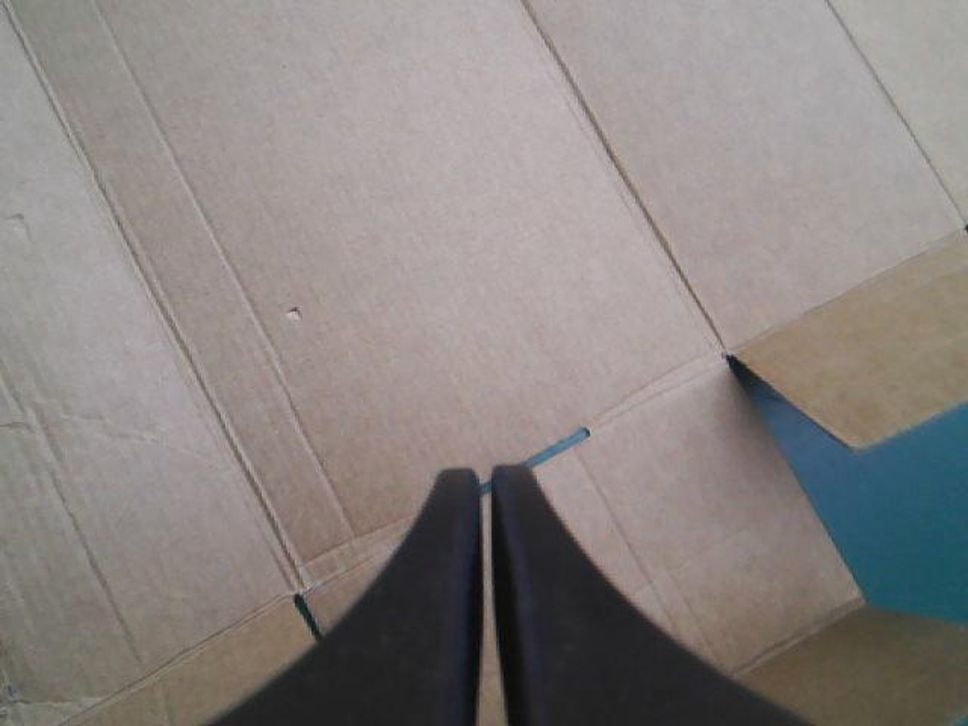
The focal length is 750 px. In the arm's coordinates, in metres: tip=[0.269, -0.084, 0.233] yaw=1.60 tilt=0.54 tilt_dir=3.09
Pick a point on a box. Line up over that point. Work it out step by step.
Box: pixel (454, 227)
Spot straight below the gripper: (465, 485)
Error right in the image ≈ -0.002 m
Error up in the image ≈ 0.096 m
Image right, in the arm's axes = (cos(yaw), sin(yaw)) = (cos(1.60), sin(1.60)) = (-0.029, 1.000)
Image up, in the arm's axes = (-sin(yaw), cos(yaw)) = (-1.000, -0.029)
Move = error right × image right + error up × image up = -0.002 × (-0.029, 1.000) + 0.096 × (-1.000, -0.029) = (-0.096, -0.005) m
Goal = tip + move = (0.269, -0.084) + (-0.096, -0.005) = (0.173, -0.089) m
Distance to move = √((-0.096)² + (-0.005)²) = 0.096 m
Lined up to begin with (within 0.02 m)? 0.096 ≥ 0.02, so no
